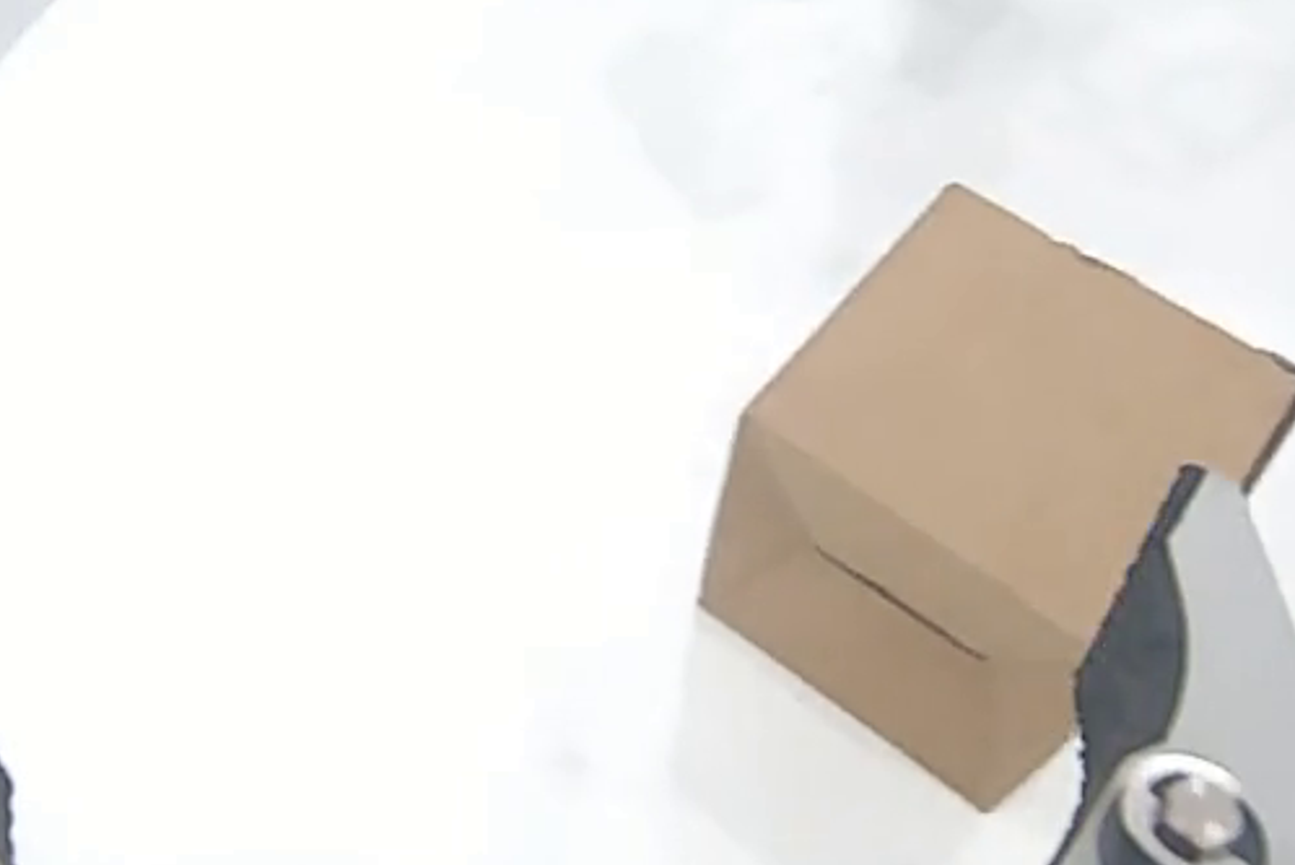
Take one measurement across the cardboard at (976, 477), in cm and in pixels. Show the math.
Actual size ≈ 11.0 cm
Opposite edges: (823, 691), (1122, 273)
Apparent size = sqrt((1122 - 823)^2 + (691 - 273)^2) = 514 px
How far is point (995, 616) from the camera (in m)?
0.222
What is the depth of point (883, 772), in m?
0.277
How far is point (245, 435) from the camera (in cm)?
32.9
